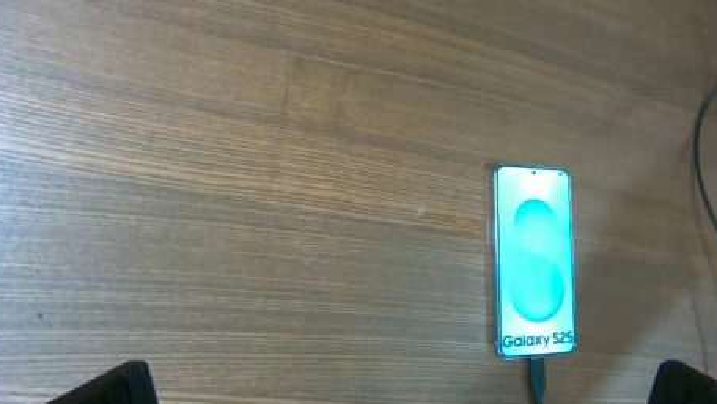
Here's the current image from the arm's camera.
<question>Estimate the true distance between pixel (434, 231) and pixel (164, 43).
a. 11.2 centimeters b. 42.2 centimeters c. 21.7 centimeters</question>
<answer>c</answer>
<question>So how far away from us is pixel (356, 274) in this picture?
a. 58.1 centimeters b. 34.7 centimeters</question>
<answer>b</answer>
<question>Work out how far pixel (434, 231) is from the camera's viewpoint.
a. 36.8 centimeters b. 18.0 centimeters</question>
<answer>a</answer>
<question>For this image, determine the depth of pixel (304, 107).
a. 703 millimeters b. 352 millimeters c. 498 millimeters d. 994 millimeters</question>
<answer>b</answer>
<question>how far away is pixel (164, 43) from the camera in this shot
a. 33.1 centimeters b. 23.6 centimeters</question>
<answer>a</answer>
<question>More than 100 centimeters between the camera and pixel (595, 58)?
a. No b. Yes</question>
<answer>a</answer>
